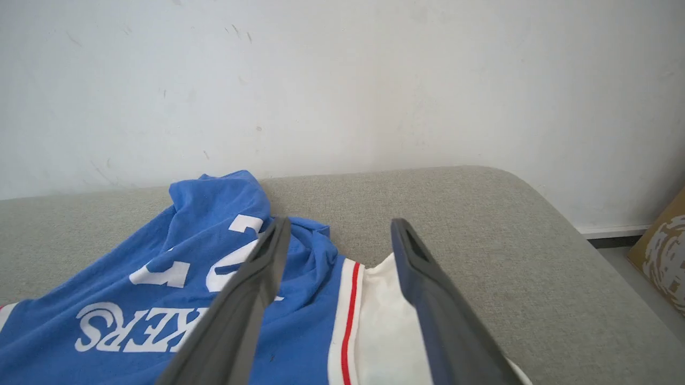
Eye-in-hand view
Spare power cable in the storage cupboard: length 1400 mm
Question: How far does the camera sit from the white wall seen at <342, 81>? Report lengths in centimeters.
Answer: 45.2 cm

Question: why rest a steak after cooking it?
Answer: Resting lets the juices settle so less runs out when you cut it.

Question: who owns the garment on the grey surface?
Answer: The photo can't tell me who owns it.

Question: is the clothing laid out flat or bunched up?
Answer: It's rumpled and bunched up in places.

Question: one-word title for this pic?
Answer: Laundry

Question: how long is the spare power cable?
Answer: The spare power cable is 1400 mm long.

Question: Depth check: is the point seen at <386, 331> in front of the blue cloth seen at <161, 277> from the camera's point of view?
Answer: Yes

